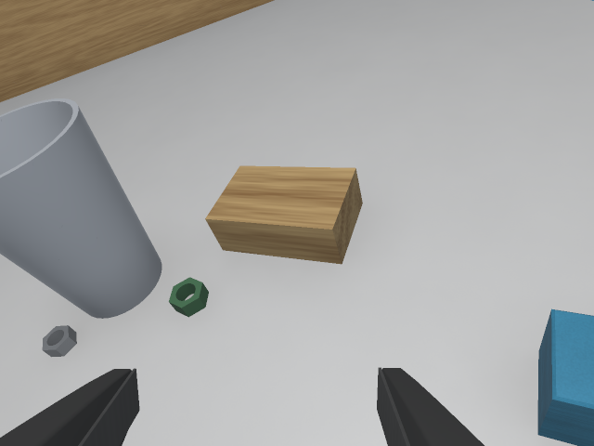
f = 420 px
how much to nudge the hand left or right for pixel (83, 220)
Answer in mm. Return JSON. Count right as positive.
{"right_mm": -98}
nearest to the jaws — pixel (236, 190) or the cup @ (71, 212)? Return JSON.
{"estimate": "cup @ (71, 212)"}
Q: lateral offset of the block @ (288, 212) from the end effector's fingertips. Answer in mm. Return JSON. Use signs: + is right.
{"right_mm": 5}
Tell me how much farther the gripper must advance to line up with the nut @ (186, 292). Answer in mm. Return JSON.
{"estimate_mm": 146}
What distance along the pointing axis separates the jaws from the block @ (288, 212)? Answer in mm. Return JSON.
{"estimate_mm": 144}
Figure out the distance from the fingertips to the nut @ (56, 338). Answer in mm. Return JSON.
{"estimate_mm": 205}
